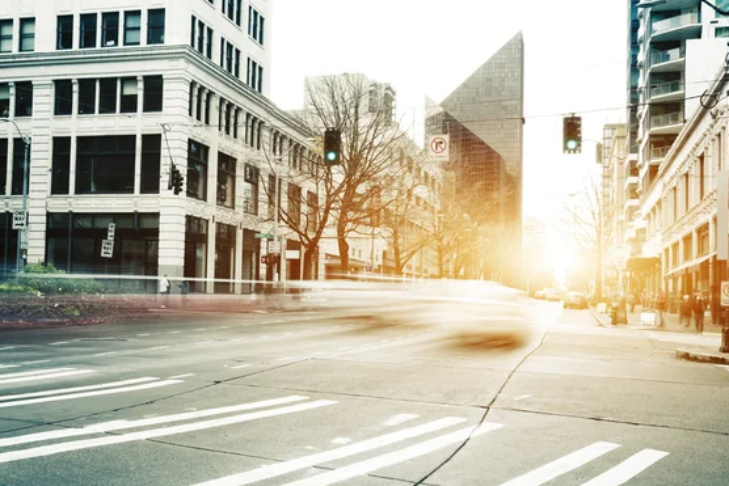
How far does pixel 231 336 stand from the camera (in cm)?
2027

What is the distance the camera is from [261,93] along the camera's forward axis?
5525 cm

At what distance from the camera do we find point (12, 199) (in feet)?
149

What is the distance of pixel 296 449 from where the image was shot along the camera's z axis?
23.2ft

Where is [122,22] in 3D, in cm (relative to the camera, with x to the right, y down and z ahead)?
(-1469, -1338, 4460)

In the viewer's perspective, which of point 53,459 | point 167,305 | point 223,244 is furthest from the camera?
point 223,244

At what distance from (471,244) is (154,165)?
137ft

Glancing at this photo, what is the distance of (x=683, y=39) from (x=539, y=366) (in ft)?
213

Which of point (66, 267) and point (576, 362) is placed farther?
point (66, 267)

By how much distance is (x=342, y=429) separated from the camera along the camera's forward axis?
26.7ft

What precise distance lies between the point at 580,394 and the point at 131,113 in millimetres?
38599

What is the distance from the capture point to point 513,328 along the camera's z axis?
2814 centimetres

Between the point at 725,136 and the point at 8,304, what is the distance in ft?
104

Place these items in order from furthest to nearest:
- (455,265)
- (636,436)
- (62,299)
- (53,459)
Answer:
(455,265)
(62,299)
(636,436)
(53,459)

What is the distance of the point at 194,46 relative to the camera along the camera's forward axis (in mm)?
45231

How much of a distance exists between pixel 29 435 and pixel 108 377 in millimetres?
4243

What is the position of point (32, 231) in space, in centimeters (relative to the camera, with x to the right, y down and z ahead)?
(-2020, -72, 4471)

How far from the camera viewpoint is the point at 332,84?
4443 cm

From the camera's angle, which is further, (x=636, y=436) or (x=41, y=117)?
(x=41, y=117)

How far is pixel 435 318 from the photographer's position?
1312 inches

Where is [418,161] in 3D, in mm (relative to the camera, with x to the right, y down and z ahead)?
(3843, -5740, 51708)

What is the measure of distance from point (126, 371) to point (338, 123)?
32939mm

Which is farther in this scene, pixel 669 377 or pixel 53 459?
pixel 669 377
